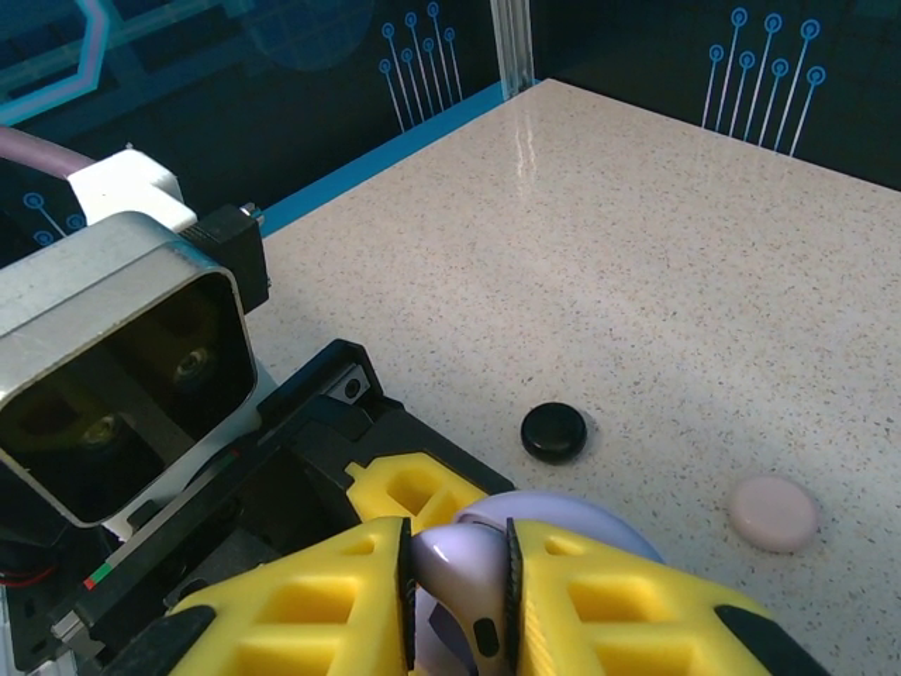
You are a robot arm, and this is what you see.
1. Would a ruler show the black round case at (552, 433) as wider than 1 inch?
yep
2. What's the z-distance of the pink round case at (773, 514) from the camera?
340 millimeters
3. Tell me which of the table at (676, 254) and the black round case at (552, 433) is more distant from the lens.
the table
